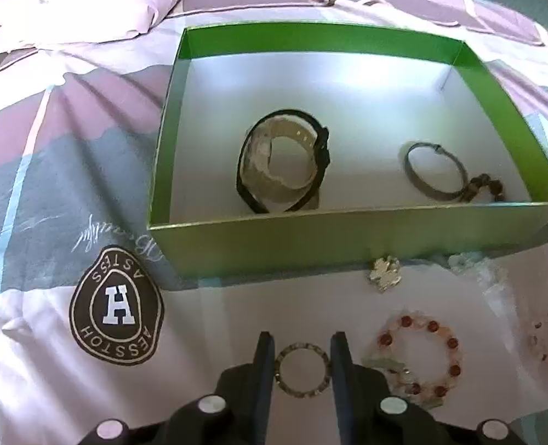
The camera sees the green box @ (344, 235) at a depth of one hundred eighty-five millimetres.
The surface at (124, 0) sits three hundred forty millimetres from the camera.
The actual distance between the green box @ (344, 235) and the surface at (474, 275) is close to one hundred twenty-one millimetres.
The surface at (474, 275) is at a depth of two hundred twenty-one millimetres.
